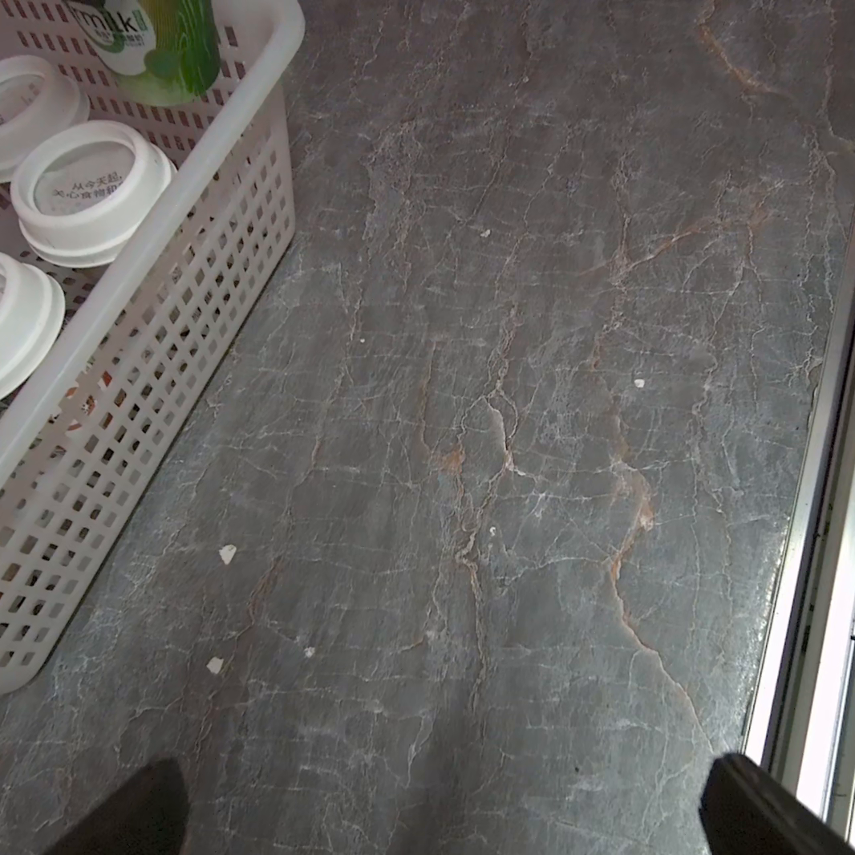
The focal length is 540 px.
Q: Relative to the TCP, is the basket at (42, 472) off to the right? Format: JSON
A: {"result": false}
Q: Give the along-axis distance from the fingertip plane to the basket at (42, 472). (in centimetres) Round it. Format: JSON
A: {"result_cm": 11}
